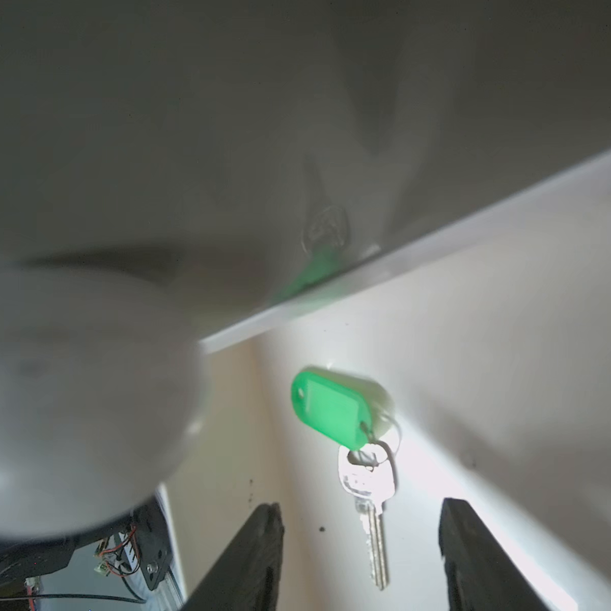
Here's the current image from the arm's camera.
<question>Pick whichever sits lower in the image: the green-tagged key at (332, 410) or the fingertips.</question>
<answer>In the image, the fingertips appear lower than the green-tagged key at (332, 410).</answer>
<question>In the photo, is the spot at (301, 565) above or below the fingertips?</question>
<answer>The spot at (301, 565) appears below the fingertips in the photo.</answer>
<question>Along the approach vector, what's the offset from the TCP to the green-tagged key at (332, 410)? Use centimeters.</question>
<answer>6 cm ahead.</answer>
